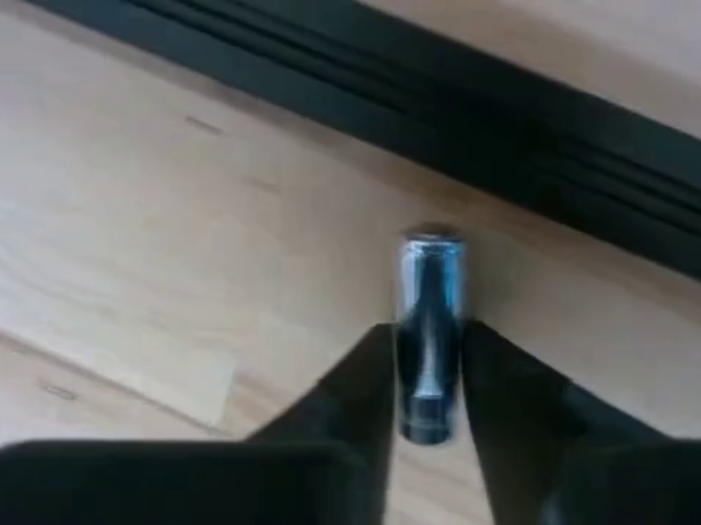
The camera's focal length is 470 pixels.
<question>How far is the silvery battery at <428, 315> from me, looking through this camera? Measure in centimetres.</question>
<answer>About 9.2 centimeters.</answer>
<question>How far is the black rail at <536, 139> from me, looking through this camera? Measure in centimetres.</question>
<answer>About 8.3 centimeters.</answer>
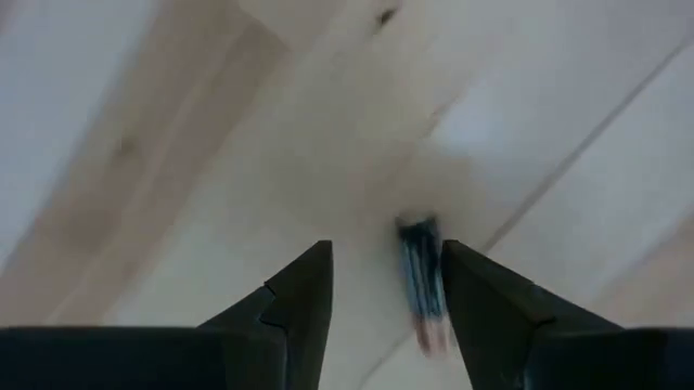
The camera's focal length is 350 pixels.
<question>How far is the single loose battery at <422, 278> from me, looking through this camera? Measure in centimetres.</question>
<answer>About 12.3 centimeters.</answer>
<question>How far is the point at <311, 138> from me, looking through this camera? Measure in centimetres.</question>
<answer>About 11.8 centimeters.</answer>
